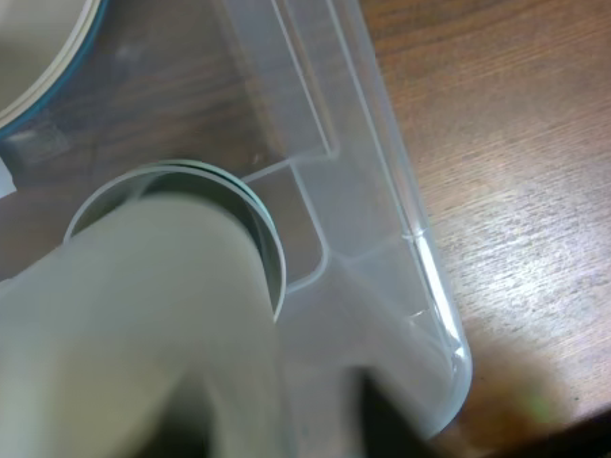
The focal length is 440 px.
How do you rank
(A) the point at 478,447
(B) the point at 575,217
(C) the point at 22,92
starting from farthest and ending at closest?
1. (A) the point at 478,447
2. (B) the point at 575,217
3. (C) the point at 22,92

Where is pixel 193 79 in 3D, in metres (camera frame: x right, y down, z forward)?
(-0.062, -0.082, 0.240)

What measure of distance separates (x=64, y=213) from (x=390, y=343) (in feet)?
0.72

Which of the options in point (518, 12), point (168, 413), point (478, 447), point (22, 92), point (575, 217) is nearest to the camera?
point (168, 413)

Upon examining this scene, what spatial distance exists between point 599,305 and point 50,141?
0.38 metres

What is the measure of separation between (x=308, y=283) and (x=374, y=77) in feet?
0.43

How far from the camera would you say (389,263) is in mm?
286

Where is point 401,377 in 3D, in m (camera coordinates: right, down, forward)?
(0.067, 0.103, 0.306)

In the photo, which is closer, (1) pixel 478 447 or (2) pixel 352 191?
(2) pixel 352 191

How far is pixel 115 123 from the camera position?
0.781 ft

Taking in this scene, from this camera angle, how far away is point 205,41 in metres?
0.24

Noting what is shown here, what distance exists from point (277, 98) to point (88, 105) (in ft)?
0.34

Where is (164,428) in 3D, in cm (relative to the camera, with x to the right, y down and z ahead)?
(-2.1, 3.0, 6.6)

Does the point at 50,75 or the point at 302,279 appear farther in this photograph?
the point at 302,279

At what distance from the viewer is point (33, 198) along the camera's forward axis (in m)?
0.24

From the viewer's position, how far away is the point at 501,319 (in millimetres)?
310

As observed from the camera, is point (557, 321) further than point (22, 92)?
Yes

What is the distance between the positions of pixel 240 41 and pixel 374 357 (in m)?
0.21

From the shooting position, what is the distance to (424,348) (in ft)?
1.00

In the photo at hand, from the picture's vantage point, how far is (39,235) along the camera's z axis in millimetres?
244

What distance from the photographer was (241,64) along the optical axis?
0.796ft

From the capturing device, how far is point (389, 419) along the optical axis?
0.232 ft

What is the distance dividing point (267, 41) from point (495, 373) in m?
0.27
